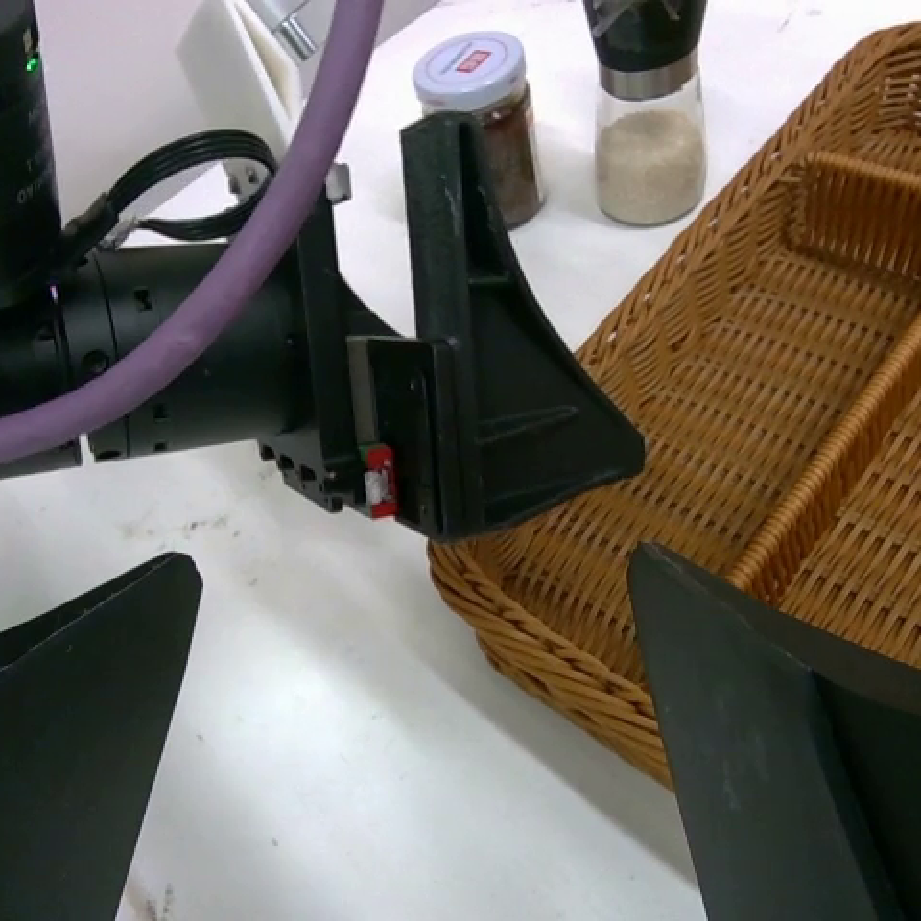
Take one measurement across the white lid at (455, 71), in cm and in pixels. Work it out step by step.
Real span ≈ 6.2 cm
Opposite edges: (413, 71), (524, 71)
Apparent span = 524 - 413 = 111 px
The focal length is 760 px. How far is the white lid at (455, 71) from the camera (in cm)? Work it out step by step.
Depth = focal length · real span / apparent span = 760 · 6.2 / 111 = 42.5 cm
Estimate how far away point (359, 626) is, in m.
0.336
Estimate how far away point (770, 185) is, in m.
0.347
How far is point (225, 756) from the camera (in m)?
0.316
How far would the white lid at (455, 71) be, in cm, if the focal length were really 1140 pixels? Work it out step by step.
Depth = focal length · real span / apparent span = 1140 · 6.2 / 111 = 63.7 cm
